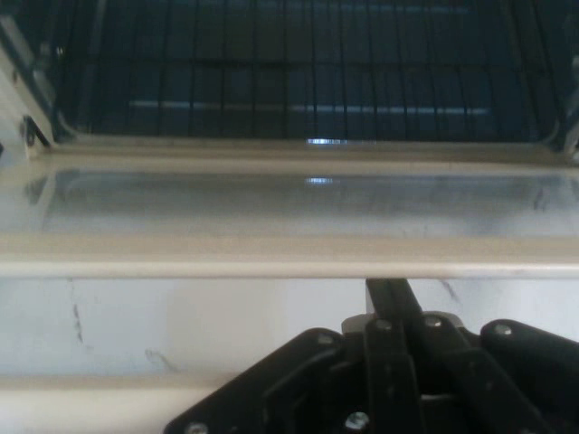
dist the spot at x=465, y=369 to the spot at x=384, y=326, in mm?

26 mm.

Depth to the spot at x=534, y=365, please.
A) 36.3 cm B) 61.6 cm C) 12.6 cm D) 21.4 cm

C

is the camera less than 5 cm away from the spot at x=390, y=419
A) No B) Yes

A

